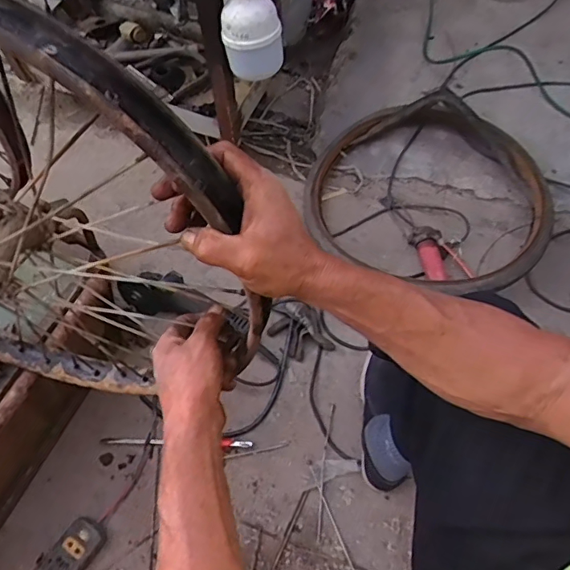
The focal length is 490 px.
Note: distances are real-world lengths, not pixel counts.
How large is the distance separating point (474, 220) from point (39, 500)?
114.5cm

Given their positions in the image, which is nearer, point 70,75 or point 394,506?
point 70,75

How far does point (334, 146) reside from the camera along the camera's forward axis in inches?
51.16

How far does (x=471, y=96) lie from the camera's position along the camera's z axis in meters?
1.414

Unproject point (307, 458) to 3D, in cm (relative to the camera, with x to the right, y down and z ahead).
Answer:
(4.1, 32.2, 92.0)

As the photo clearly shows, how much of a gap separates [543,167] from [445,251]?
1.446 feet

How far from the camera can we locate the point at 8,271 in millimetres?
448

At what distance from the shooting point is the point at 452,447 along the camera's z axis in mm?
534

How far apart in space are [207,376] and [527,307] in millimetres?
950

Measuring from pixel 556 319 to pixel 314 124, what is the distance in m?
0.809

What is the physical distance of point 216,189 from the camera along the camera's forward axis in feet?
1.204

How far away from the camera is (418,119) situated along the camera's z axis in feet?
4.239

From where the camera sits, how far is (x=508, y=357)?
40.7cm

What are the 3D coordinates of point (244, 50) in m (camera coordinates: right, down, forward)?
(-0.078, -0.449, 0.949)

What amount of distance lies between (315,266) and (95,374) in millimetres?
439

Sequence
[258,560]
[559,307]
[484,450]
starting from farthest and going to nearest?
[559,307] > [258,560] > [484,450]

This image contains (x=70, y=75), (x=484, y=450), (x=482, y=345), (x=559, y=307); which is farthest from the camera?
(x=559, y=307)

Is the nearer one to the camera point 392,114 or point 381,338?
point 381,338

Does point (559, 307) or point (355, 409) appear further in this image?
point (559, 307)

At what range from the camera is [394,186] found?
4.289ft

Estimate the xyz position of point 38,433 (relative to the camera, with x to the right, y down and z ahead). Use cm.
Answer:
(-43.4, 26.3, 87.1)

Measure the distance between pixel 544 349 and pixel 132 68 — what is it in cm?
127.2

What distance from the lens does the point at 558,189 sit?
4.398 feet
